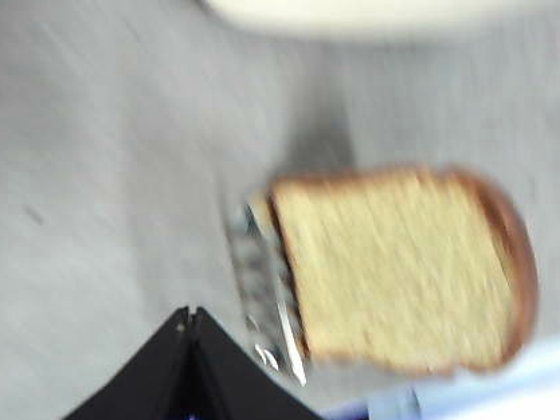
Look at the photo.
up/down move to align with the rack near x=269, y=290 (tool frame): Down 10 centimetres.
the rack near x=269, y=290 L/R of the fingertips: Right.
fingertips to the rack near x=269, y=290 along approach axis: 21 centimetres.
